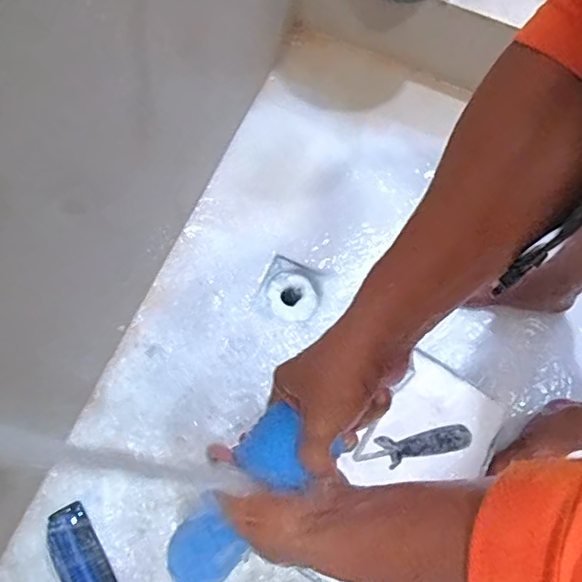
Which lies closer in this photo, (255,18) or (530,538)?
(530,538)

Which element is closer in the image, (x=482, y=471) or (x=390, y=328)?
(x=390, y=328)

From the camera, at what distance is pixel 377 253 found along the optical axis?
0.947 metres

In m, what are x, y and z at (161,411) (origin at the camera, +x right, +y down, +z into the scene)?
(-0.196, 0.183, 0.822)

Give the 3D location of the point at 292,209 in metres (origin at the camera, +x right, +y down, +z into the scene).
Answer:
(0.003, -0.146, 0.970)

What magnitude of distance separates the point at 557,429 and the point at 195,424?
531 mm

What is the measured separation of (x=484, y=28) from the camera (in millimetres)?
1076

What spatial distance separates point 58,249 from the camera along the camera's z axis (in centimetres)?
88.0

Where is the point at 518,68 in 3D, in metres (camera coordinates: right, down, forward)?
(0.128, -0.126, 0.306)

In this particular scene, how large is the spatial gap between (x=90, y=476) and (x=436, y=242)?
2.208 feet

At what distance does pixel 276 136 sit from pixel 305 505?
78.3cm

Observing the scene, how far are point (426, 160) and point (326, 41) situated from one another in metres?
0.319

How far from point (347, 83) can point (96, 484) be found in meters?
0.859

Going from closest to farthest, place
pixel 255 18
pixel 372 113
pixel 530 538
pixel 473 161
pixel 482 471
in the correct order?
pixel 530 538 < pixel 473 161 < pixel 482 471 < pixel 255 18 < pixel 372 113

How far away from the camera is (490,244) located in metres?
0.332

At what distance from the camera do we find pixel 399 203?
0.979 meters

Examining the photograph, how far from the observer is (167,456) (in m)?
0.796

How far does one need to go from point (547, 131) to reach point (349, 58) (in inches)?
34.91

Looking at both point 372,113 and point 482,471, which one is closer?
point 482,471

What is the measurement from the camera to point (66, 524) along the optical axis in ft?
2.472

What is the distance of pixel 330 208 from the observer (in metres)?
0.977

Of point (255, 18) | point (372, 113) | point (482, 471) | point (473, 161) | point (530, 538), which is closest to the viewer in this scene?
point (530, 538)

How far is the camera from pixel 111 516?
77.8 centimetres
